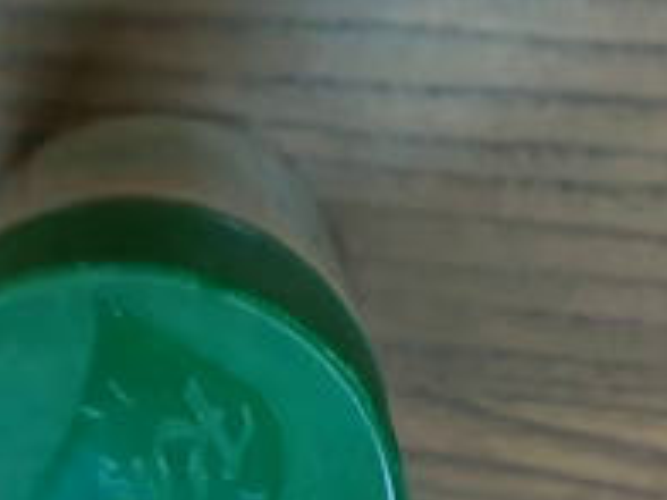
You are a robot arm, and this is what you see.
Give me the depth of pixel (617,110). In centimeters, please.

20.1 cm

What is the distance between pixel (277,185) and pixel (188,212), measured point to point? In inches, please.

2.6 in

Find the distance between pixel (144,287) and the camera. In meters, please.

0.111 m

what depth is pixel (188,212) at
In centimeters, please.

12.7 cm

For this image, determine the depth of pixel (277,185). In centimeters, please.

19.3 cm

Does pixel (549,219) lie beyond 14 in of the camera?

No

